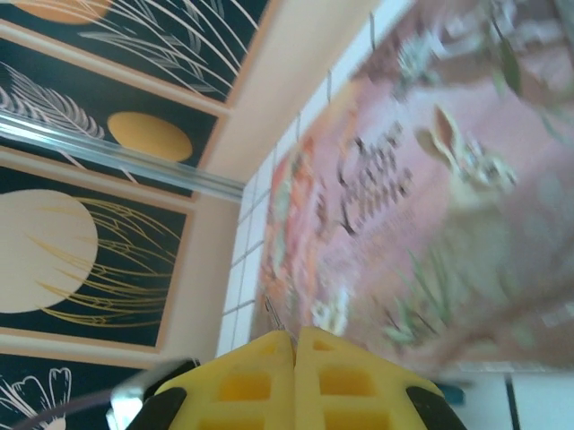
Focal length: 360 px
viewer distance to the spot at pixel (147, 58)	57.1cm
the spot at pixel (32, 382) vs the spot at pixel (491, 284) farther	The spot at pixel (32, 382)
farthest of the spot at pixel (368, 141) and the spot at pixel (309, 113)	The spot at pixel (309, 113)
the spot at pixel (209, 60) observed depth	56.4cm
